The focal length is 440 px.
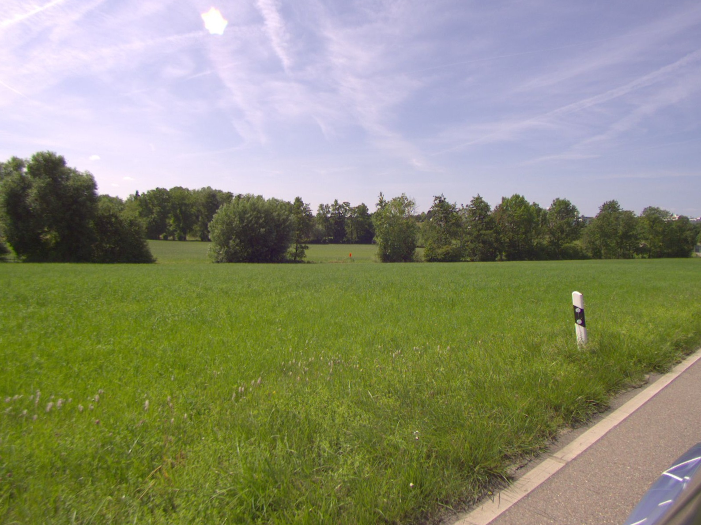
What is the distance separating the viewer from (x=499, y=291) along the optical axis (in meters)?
15.1

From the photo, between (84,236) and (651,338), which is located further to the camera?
(84,236)

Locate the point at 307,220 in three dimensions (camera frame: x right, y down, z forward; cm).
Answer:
(-775, -725, 7744)

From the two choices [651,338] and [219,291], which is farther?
[219,291]

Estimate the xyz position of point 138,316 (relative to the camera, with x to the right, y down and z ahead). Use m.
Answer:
(-3.93, 0.96, 7.92)

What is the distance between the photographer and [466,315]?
961 cm

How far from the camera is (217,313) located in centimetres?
873

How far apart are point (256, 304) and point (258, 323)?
259 centimetres

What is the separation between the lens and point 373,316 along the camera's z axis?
9.17 metres

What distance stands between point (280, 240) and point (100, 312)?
6526 centimetres

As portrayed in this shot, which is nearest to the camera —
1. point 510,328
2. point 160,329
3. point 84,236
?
point 160,329

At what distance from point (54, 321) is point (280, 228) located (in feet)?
217

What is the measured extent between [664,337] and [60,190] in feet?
196

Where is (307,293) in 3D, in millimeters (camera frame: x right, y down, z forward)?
(-1311, 899, 13062)

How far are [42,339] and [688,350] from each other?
31.1 ft

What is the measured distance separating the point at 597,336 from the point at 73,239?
6131cm

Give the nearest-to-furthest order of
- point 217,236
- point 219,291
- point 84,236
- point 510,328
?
point 510,328, point 219,291, point 84,236, point 217,236

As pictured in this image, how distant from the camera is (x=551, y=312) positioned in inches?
427

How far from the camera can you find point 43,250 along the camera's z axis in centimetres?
5380

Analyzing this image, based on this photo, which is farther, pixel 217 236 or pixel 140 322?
pixel 217 236

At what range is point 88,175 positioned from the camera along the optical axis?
2100 inches

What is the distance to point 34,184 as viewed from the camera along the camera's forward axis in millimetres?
48773

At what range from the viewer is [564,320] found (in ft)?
31.0
